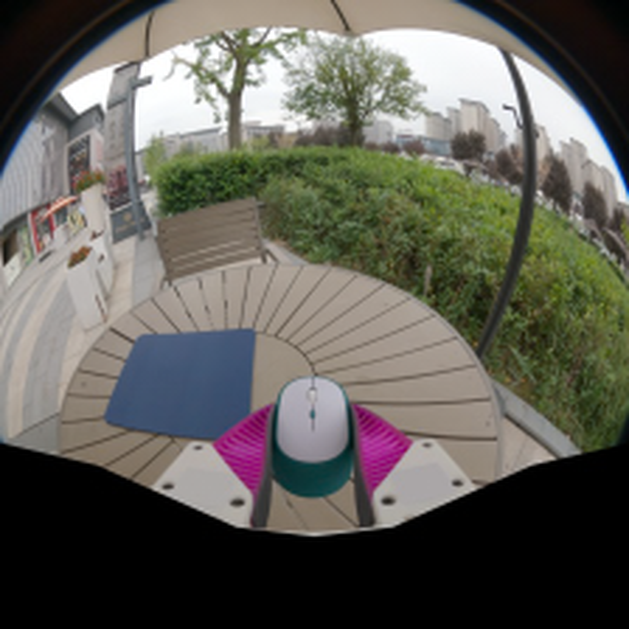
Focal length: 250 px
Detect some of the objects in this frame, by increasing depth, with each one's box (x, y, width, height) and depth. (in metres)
1. blue mouse pad: [104, 329, 152, 109], 0.328 m
2. brown wooden chair: [157, 197, 118, 87], 0.973 m
3. green tree: [143, 132, 25, 48], 3.184 m

